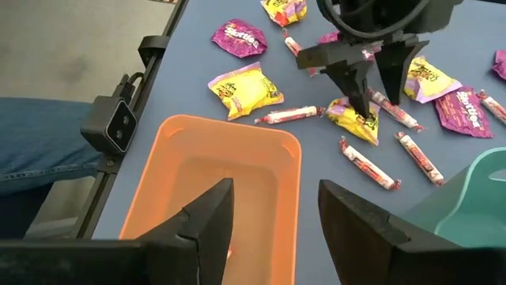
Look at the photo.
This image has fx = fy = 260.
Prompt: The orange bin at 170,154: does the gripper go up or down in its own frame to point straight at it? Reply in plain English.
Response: In the gripper frame, the vertical direction toward the orange bin at 170,154 is down.

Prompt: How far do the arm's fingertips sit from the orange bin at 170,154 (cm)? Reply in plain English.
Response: From the end effector fingertips to the orange bin at 170,154 it is 16.9 centimeters.

